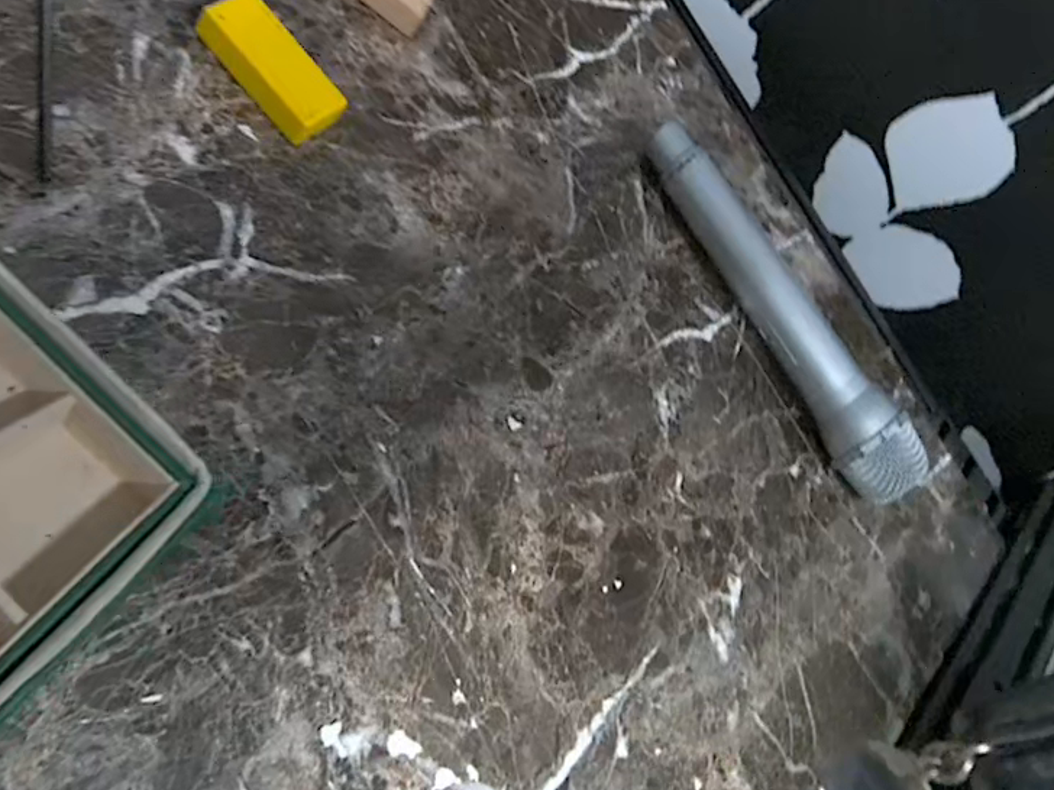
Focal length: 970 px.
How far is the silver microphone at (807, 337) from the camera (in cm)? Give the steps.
Actual span ≈ 23.4 cm
Edge pixels: (675, 122), (904, 494)
Span in the image = √((904 - 675)² + (494 - 122)²) = 437 px
Depth = focal length × actual span / span in the image = 970 × 23.4 / 437 = 51.9 cm
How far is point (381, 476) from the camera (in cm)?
37.2
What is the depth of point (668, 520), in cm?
45.9
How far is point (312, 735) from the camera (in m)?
0.315
